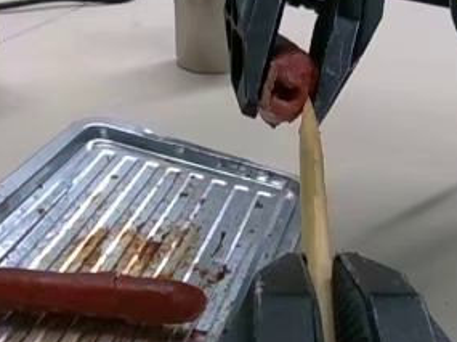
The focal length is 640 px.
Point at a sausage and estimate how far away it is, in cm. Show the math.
Location: (95, 294)
Edge pixels: (78, 314), (81, 274)
Size in the image = sqrt((81 - 78)^2 + (314 - 274)^2) = 40 px
True size: about 1.5 cm
Distance = focal length * true size / size in the image = 640 * 1.5 / 40 = 24.0 cm
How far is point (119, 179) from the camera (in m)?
0.328
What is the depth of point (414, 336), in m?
0.071
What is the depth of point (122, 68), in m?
0.469
